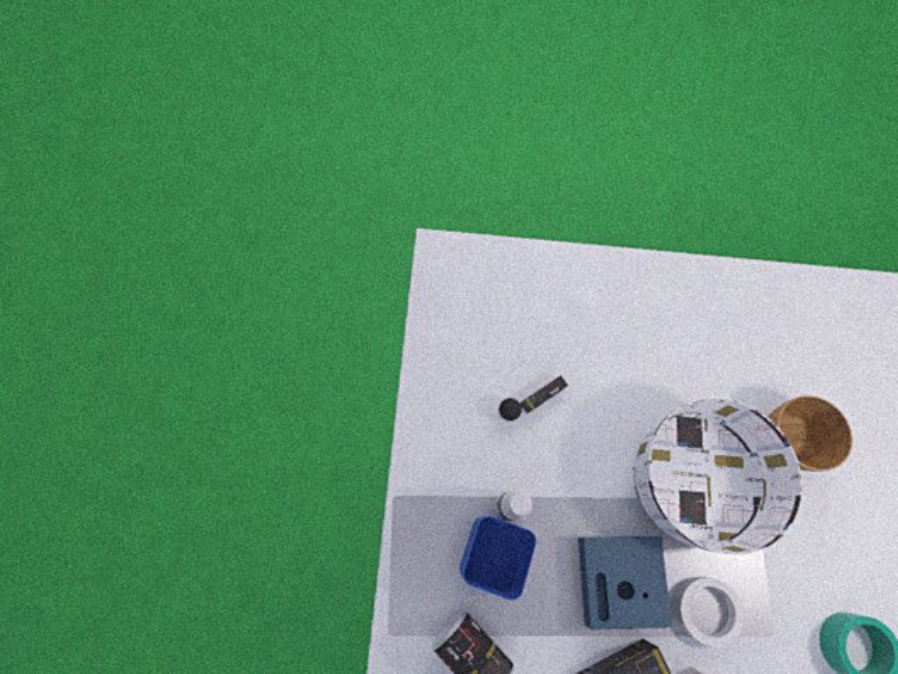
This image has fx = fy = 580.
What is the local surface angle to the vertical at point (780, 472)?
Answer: 4 deg
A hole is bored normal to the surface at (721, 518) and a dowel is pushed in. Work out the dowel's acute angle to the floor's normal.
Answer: 0 deg
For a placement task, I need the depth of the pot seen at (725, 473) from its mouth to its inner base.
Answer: 10.6 centimeters
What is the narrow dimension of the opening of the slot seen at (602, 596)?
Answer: 1.8 centimeters
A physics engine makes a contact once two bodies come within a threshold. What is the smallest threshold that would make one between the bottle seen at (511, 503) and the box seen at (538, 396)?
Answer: 13.9 centimeters
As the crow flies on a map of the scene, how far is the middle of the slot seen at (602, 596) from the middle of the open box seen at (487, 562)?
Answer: 17.9 centimeters
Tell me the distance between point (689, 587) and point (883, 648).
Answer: 31.5 centimeters
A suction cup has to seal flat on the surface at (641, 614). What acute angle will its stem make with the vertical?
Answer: 0 deg
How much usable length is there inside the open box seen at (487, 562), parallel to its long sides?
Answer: 10.2 centimeters
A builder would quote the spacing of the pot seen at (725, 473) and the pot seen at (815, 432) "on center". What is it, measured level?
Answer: 19.0 centimeters
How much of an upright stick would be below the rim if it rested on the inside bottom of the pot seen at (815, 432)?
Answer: 7.6 centimeters
